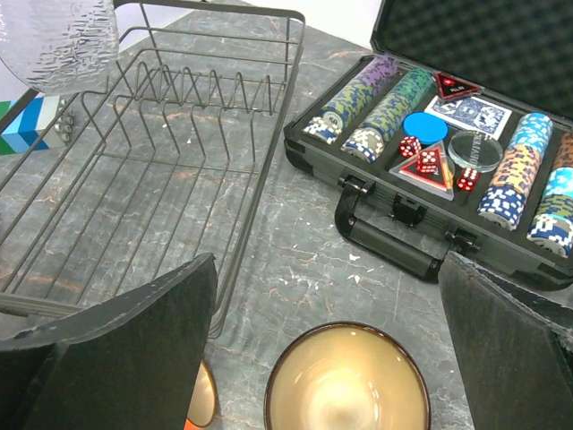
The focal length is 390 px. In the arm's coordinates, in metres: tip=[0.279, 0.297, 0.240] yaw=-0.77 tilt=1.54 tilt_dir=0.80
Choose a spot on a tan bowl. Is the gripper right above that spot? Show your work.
Tan bowl: pixel (346, 382)
Where the gripper would land: (322, 384)
Error right in the picture: about 0.018 m
Error up in the picture: about 0.003 m
Picture right, in the arm's axes = (cos(yaw), sin(yaw)) = (cos(-0.77), sin(-0.77)) = (0.718, -0.696)
Picture up, in the arm's axes = (-sin(yaw), cos(yaw)) = (0.696, 0.718)
Move = error right * picture right + error up * picture up = 0.018 * (0.718, -0.696) + 0.003 * (0.696, 0.718) = (0.015, -0.010) m
Target = tip + move = (0.279, 0.297) + (0.015, -0.010) = (0.294, 0.287) m
Distance to move = sqrt(0.015^2 + (-0.010)^2) = 0.018 m
Lined up (within 0.02 m)? 0.018 < 0.02, so yes
